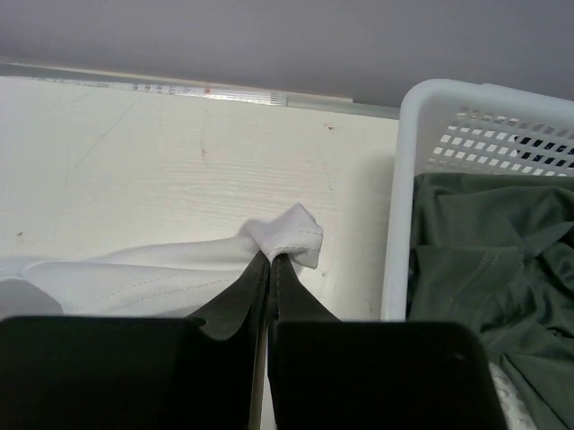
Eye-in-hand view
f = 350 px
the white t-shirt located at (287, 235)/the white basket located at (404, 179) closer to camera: the white t-shirt
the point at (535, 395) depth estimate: 263mm
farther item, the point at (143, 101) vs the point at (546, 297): the point at (143, 101)
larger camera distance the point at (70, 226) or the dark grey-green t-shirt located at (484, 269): the point at (70, 226)
